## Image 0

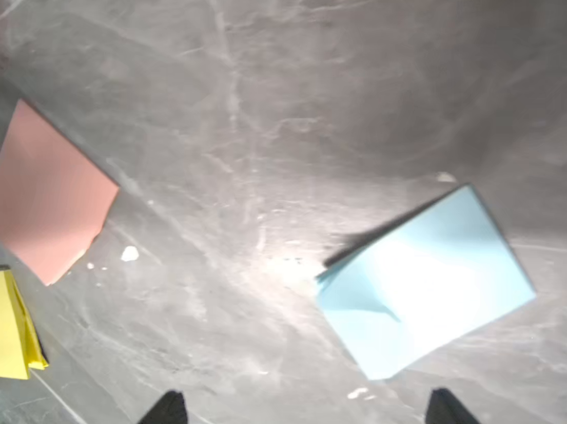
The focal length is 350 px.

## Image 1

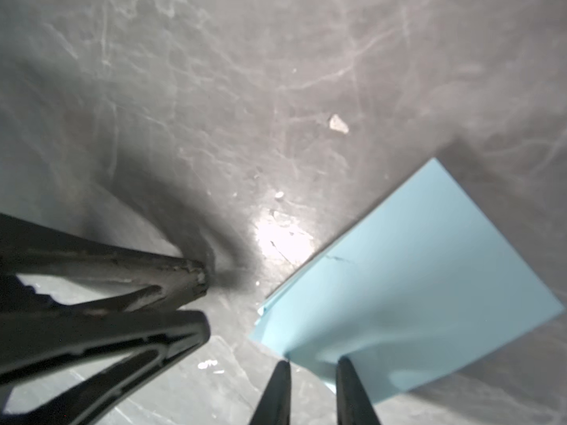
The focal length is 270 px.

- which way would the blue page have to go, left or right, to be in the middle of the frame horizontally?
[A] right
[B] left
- B
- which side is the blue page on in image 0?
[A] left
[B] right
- B
